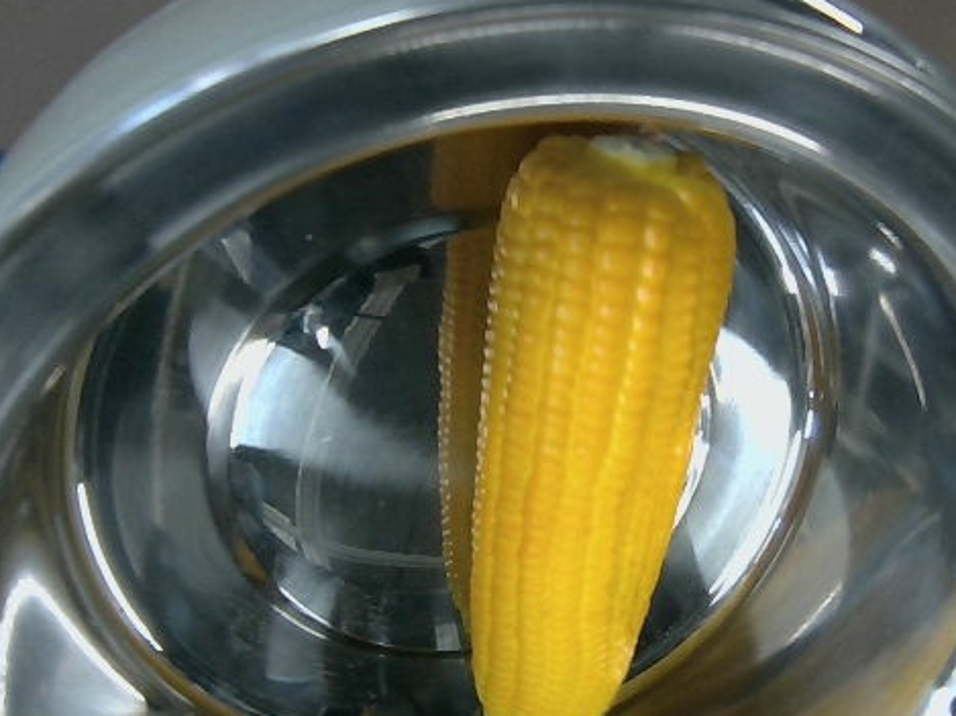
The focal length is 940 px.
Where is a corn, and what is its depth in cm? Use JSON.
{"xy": [616, 237], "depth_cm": 17.5}
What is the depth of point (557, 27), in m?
0.13
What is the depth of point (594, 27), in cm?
13.1
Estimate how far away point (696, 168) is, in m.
0.18
